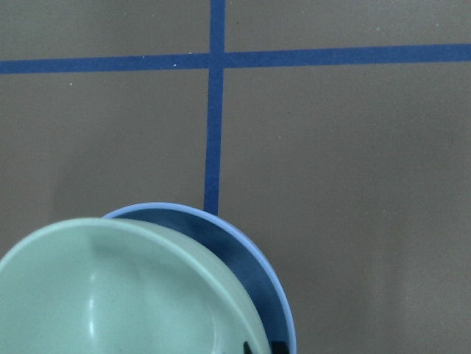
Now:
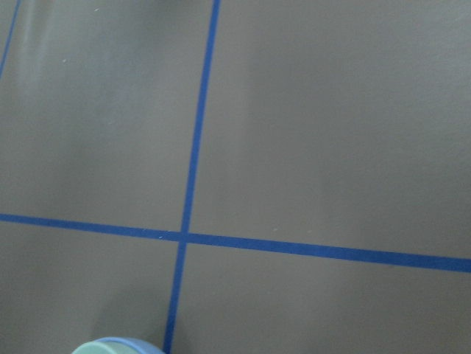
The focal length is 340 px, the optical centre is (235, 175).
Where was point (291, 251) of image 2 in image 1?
out of view
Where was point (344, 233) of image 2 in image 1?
out of view
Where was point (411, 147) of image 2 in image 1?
out of view
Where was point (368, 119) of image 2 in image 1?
out of view
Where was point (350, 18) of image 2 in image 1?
out of view
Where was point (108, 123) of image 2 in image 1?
out of view
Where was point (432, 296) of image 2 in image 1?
out of view
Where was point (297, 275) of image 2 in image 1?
out of view
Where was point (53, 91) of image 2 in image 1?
out of view
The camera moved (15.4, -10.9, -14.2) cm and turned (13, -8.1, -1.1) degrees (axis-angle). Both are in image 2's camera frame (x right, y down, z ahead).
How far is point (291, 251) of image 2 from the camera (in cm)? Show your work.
Match in image 1: out of view, so can't triangulate
Depth by eye ≈ 30.7 cm
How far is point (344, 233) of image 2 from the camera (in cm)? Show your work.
Match in image 1: out of view, so can't triangulate
Depth by eye ≈ 29.6 cm
